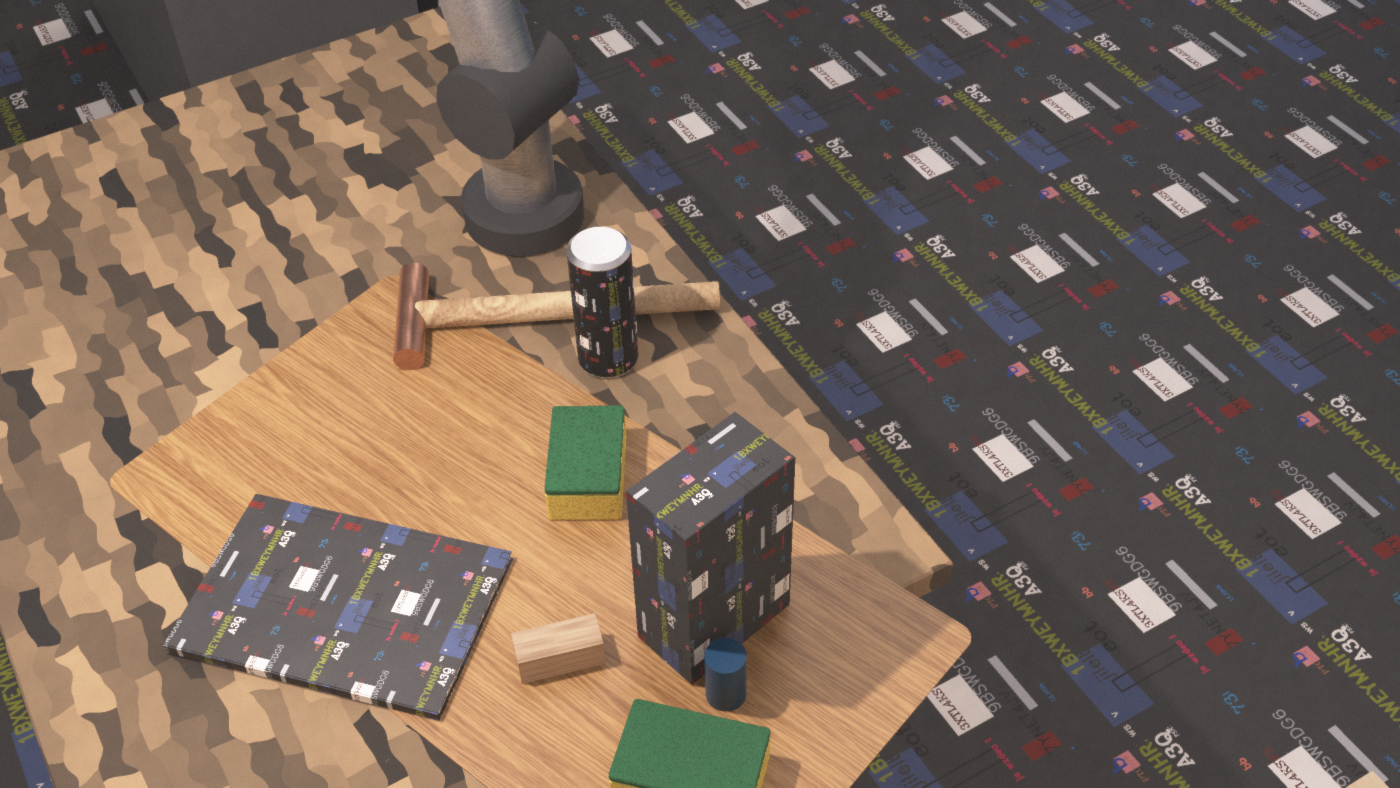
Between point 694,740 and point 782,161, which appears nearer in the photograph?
point 694,740

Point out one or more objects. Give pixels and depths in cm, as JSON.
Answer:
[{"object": "book", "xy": [342, 605], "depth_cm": 121.4}, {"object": "box", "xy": [712, 543], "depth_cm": 107.3}]

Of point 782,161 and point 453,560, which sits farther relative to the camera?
point 782,161

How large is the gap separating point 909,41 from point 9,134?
4.930 ft

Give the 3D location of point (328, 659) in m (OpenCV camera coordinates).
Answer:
(-0.275, 0.196, 1.182)

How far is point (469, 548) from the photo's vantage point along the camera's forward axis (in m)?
1.25

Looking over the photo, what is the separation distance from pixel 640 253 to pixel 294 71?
47.7cm

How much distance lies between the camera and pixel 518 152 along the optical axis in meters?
1.43

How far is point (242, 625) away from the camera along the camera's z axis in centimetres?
120.4

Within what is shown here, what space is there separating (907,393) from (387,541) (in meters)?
1.07

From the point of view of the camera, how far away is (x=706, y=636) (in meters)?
1.15

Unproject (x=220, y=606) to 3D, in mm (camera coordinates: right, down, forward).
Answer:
(-365, 162, 1216)

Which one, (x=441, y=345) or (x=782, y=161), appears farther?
(x=782, y=161)

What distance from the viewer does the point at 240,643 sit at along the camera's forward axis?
1193 millimetres

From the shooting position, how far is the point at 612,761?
1.13m

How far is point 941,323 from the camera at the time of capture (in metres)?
2.27

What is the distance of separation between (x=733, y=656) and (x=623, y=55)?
1777mm

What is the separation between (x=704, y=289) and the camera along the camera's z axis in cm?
142.1
